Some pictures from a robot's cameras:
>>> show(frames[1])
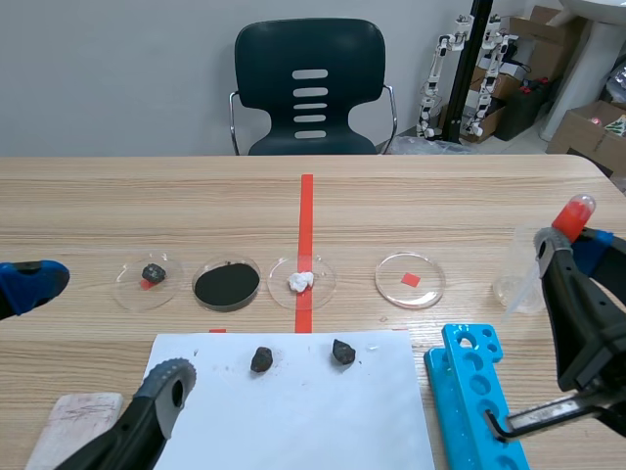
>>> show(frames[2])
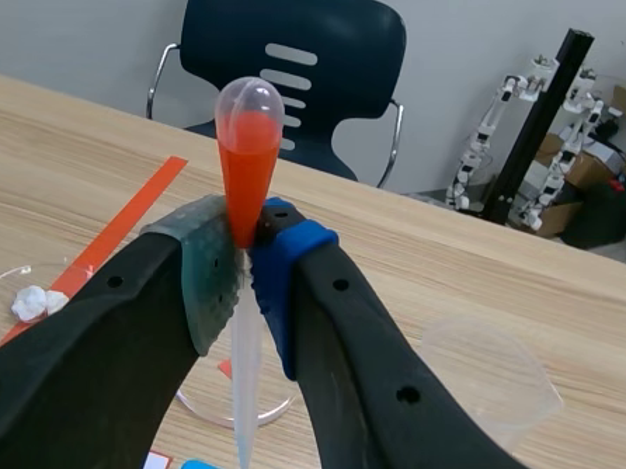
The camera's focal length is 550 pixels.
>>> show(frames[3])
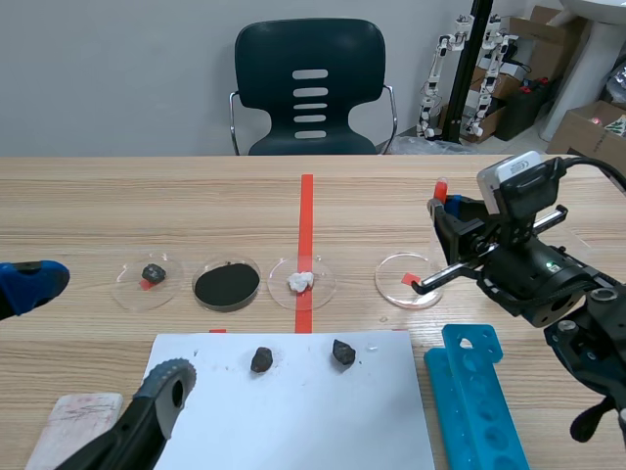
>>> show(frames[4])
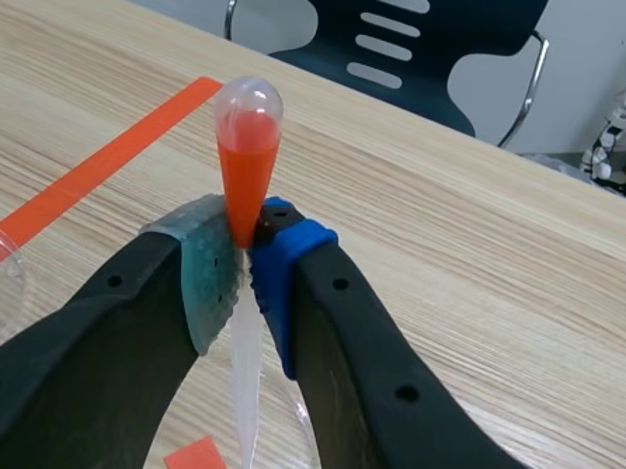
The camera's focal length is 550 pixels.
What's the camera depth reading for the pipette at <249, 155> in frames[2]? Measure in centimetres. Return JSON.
{"answer_cm": 8.5}
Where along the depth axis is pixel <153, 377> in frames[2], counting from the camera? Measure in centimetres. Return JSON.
{"answer_cm": 8.8}
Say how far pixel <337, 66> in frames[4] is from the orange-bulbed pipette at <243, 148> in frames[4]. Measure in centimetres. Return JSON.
{"answer_cm": 98.2}
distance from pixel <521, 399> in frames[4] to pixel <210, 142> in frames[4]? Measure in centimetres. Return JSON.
{"answer_cm": 22.7}
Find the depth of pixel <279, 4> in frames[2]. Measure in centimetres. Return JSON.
{"answer_cm": 104.4}
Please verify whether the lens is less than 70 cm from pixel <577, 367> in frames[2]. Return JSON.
{"answer": true}
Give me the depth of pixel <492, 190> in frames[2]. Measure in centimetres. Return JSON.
{"answer_cm": 190.2}
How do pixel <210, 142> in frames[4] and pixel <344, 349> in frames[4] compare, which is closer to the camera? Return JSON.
{"answer": "pixel <344, 349> in frames[4]"}
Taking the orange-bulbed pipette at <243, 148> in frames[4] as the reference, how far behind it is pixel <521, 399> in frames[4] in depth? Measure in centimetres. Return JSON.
{"answer_cm": 17.5}
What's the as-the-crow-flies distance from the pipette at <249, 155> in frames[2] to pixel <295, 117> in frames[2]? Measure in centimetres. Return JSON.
{"answer_cm": 114.8}
